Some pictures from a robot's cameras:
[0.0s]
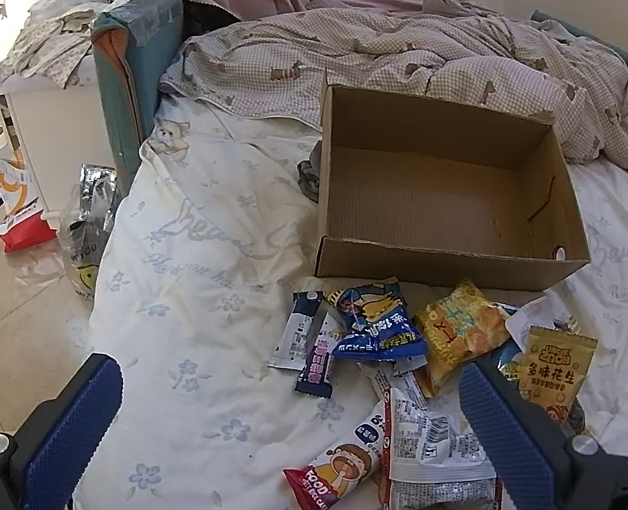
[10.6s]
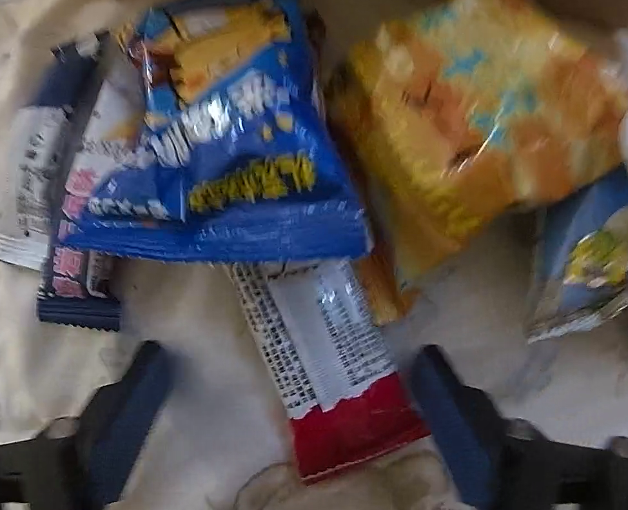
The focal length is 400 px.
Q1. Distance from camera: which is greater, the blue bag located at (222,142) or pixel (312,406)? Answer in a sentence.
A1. Of the two, the blue bag located at (222,142) and pixel (312,406), the farther is pixel (312,406).

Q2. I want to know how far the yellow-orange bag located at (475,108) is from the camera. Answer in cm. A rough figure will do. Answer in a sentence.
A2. From the lens, the yellow-orange bag located at (475,108) is about 9 centimeters away.

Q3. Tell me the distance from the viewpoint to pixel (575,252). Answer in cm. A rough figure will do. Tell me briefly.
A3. Pixel (575,252) sits 10 centimeters from the camera.

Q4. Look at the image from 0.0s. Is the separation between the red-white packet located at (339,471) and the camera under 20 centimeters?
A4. no

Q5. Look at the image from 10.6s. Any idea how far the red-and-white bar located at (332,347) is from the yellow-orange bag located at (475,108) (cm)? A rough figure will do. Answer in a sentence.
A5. distance from the red-and-white bar located at (332,347) to the yellow-orange bag located at (475,108) is roughly 7 centimeters

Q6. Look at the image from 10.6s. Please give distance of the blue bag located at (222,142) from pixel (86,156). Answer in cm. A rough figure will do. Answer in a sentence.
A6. The distance of the blue bag located at (222,142) from pixel (86,156) is about 6 centimeters.

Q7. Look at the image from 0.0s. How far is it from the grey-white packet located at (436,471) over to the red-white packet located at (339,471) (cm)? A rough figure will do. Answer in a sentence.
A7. The grey-white packet located at (436,471) and the red-white packet located at (339,471) are 7 centimeters apart.

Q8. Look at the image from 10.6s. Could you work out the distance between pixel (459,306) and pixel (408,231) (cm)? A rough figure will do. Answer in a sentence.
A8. Measured point to point, pixel (459,306) and pixel (408,231) are 4 centimeters apart.

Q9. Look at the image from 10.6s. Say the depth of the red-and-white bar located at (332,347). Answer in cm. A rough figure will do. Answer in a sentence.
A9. The estimated depth of the red-and-white bar located at (332,347) from the camera is 11 centimeters.

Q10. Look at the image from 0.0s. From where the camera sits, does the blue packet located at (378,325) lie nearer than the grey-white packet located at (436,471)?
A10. no

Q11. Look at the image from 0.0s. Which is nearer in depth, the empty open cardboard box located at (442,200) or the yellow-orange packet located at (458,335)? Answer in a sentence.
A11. Between the empty open cardboard box located at (442,200) and the yellow-orange packet located at (458,335), the one that comes first in depth is the yellow-orange packet.

